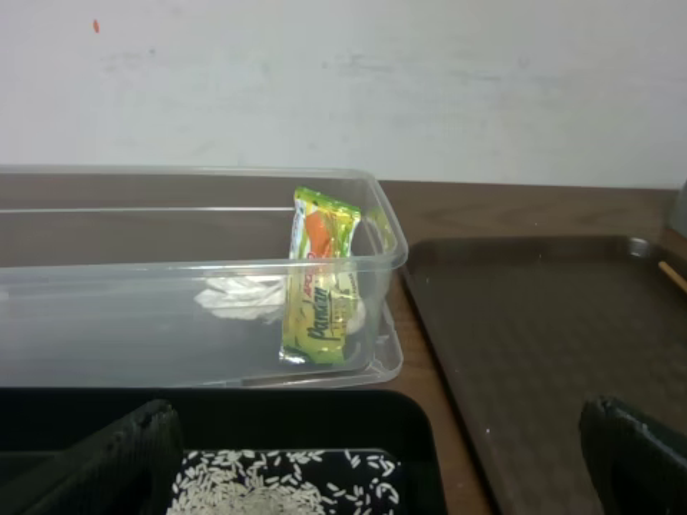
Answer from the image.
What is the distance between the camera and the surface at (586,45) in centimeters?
54.1cm.
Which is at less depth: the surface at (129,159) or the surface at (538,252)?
The surface at (538,252).
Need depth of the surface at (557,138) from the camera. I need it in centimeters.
59.9cm.
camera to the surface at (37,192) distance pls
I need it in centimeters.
34.4cm.
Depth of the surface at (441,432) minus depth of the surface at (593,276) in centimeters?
-15.6cm.
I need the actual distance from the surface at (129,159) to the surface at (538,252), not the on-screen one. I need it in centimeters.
48.8cm.
